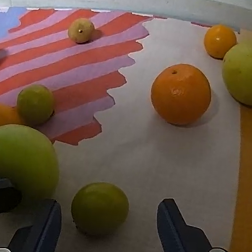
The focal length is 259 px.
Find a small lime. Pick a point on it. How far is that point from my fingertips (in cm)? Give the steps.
Where the fingertips would meet: pixel (110, 207), depth: about 12.9 cm
Small lime: pixel (100, 208), depth: about 12.0 cm
Ahead = object depth - fingertip depth = 12.0 - 12.9 = -0.9 cm
Right of the fingertips: about -0.5 cm
Down from the fingertips: about -0.2 cm
Total distance = sqrt(ahead^2 + right^2 + down^2) = sqrt((-0.9)^2 + (-0.5)^2 + (-0.2)^2) = 1.0 cm
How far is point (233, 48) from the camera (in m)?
0.175
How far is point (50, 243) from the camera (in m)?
0.090
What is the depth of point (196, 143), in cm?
16.8
